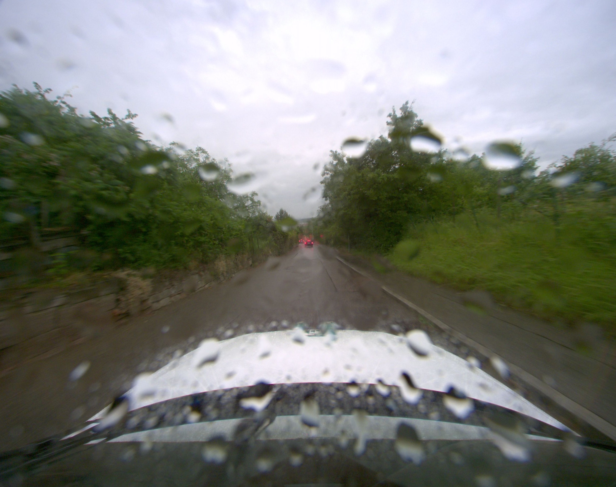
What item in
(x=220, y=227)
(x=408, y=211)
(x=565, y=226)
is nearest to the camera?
(x=565, y=226)

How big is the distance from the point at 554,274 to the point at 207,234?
8.58 m

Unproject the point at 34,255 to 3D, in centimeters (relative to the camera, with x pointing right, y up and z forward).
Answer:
(-391, -18, 324)

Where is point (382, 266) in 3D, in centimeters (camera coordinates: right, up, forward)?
(334, -113, 1088)

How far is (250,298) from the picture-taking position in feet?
19.2

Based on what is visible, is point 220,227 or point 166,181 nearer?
point 166,181

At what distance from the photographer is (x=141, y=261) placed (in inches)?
181

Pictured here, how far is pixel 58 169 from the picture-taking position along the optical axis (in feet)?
13.1

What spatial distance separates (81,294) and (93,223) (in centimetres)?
133

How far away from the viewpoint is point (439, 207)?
1199cm

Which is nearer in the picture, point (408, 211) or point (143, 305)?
point (143, 305)

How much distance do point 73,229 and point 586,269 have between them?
8.16 metres

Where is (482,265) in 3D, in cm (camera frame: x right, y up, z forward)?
(380, -51, 515)

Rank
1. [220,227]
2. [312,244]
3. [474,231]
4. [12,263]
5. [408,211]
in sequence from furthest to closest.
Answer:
[312,244] → [408,211] → [220,227] → [474,231] → [12,263]

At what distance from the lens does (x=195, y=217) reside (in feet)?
23.9

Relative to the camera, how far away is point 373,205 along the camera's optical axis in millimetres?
11907

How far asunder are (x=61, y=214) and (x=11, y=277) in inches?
50.2

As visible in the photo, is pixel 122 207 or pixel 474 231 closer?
pixel 122 207

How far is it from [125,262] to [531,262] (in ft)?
25.5

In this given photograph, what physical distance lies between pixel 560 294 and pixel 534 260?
0.99m

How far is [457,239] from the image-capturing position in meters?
7.10

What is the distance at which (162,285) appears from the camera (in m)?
5.22

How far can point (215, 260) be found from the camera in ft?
27.5
